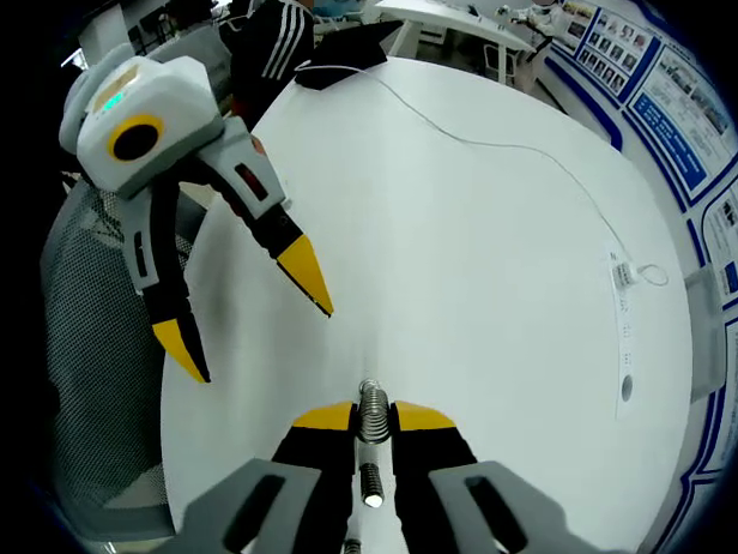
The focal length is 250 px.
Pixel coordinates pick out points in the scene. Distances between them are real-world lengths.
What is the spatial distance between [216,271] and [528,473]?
0.388 m

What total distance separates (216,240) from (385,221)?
0.598ft

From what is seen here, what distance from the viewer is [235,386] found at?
7.35 inches

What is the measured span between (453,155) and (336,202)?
6.86 inches

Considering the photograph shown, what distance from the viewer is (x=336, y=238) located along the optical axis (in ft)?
0.795

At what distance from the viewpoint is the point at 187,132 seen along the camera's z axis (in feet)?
0.266

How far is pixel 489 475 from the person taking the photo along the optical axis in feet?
0.145

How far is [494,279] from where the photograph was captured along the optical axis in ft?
0.775

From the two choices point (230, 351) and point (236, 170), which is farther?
point (230, 351)

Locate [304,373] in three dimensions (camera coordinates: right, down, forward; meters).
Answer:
(-0.054, 0.080, 0.196)

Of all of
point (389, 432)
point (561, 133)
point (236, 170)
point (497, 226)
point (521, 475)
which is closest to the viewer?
point (389, 432)

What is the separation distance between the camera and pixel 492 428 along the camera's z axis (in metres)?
0.183

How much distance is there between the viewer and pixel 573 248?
26.1 centimetres

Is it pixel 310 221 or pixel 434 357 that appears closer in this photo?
pixel 434 357

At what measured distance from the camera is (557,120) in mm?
406

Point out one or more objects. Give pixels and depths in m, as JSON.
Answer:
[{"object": "spring", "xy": [370, 410], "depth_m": 0.107}]

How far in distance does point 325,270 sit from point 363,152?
0.162m

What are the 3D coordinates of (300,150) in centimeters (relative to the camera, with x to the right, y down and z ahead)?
(-8.8, -16.1, 28.6)
